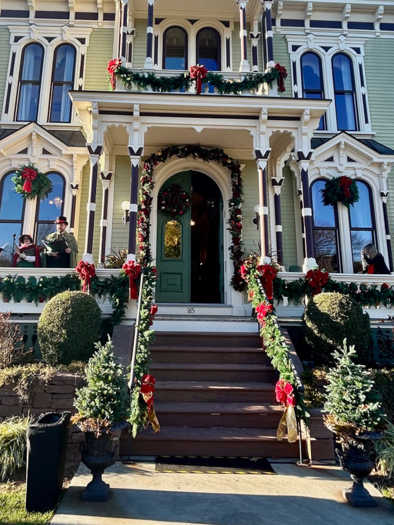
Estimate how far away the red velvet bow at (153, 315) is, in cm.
698.4
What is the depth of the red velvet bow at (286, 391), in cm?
560.2
